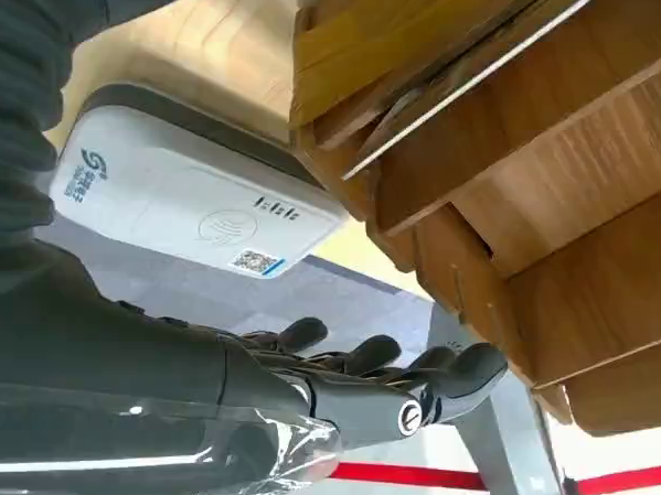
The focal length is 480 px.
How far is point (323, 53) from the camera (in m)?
0.142
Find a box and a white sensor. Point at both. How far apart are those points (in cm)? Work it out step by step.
Box: pixel (614, 192), depth ≈ 18.1 cm
White sensor: pixel (195, 205), depth ≈ 22.0 cm
Offset across the image ≈ 17.4 cm
Depth offset = 22.0 − 18.1 = 3.9 cm
Total distance = √(offset across the image² + depth offset²) = √(17.4² + 3.9²) = 17.8 cm
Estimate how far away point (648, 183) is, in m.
0.177
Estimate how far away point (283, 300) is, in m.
2.250
